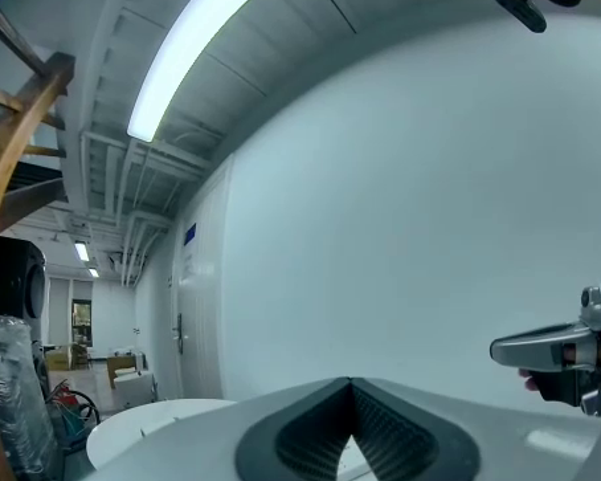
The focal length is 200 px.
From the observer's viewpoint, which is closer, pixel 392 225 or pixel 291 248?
pixel 392 225

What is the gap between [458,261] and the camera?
33.5cm

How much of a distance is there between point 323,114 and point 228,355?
1.145 metres

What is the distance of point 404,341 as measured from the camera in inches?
14.62

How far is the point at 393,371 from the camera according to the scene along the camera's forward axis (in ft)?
1.199

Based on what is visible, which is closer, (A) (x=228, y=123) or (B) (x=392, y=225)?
(B) (x=392, y=225)

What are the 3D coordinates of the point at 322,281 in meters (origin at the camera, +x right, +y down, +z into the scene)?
(0.062, 0.119, 0.575)

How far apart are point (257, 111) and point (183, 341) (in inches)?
68.35

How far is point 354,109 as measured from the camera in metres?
0.664

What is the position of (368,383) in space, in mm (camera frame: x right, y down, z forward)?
(32, 72, 81)

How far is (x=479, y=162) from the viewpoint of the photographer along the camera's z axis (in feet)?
1.129

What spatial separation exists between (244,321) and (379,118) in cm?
91.0

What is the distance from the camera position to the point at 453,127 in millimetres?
405

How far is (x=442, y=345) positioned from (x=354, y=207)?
42.3cm

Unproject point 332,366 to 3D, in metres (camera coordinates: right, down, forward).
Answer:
(0.079, 0.348, 0.481)

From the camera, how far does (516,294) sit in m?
0.234

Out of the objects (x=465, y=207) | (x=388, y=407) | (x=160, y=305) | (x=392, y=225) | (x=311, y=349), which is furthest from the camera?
(x=160, y=305)

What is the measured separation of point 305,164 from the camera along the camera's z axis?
761mm

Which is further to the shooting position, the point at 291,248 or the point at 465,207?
the point at 291,248

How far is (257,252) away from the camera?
84.3 centimetres

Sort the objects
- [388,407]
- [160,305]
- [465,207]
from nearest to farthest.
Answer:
[388,407], [465,207], [160,305]

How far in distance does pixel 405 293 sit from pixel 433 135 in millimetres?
424

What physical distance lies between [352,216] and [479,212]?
1.062 feet
